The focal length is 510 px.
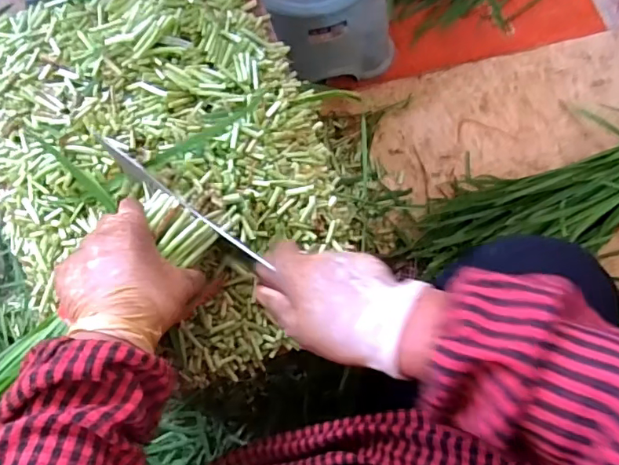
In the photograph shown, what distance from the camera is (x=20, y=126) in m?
0.478

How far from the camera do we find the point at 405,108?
82.2 cm

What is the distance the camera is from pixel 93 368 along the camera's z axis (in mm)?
284

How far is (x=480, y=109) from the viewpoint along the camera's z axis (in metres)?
0.823

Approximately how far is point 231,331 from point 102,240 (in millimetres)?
148

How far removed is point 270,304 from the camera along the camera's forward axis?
403mm

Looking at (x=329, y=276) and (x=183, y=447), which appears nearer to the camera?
(x=329, y=276)

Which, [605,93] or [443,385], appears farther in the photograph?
[605,93]

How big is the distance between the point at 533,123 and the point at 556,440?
64.2cm

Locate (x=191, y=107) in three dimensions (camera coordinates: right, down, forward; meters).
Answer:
(-0.113, -0.119, 0.485)

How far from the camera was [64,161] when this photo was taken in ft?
1.510

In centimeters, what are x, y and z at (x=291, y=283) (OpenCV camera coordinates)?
(-1.4, 3.8, 38.0)

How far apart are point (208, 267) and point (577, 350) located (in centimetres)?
29.8

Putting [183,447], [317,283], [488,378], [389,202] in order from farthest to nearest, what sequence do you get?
[389,202]
[183,447]
[317,283]
[488,378]

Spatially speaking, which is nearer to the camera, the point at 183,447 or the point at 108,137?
the point at 108,137

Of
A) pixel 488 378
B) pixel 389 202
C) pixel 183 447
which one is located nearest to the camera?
pixel 488 378

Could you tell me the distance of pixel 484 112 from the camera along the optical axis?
82.3cm

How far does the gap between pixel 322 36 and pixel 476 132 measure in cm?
28.2

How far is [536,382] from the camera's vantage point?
281 millimetres

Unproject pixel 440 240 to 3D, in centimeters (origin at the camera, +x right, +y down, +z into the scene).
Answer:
(18.4, 1.3, 76.2)

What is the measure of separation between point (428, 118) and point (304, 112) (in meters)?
0.371

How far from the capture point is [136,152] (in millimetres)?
464

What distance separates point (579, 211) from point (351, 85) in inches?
14.43
